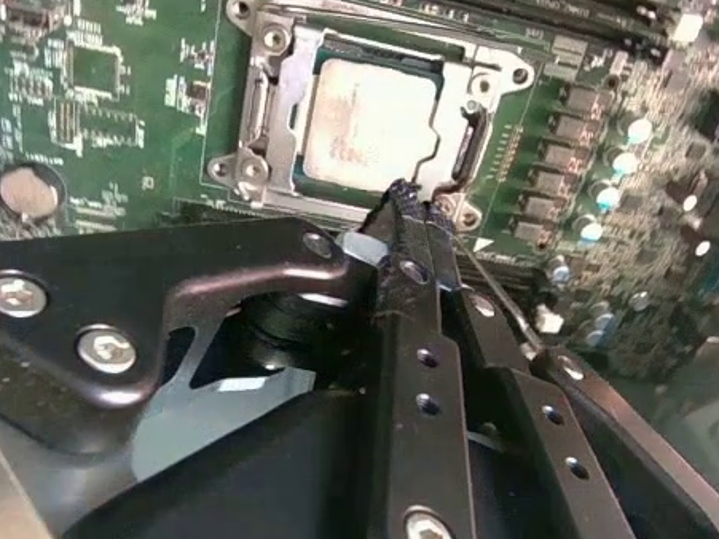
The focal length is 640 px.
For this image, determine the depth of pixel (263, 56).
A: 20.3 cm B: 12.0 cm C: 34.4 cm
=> A
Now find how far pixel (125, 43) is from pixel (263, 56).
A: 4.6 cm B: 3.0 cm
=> A
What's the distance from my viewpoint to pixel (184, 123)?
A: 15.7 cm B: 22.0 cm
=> B
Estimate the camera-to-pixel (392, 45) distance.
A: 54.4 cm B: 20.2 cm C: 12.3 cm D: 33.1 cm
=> B
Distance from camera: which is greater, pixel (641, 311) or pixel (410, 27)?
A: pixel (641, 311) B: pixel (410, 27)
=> A
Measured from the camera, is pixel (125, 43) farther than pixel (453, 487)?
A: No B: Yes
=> B
